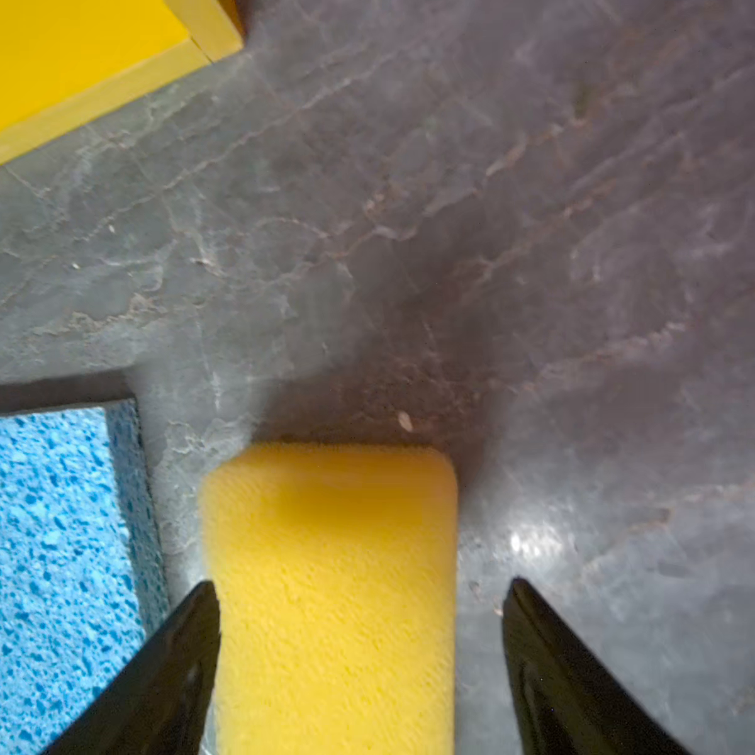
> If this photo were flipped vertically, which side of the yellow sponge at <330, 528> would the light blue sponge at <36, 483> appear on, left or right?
Left
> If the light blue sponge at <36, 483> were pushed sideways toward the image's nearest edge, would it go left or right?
Left
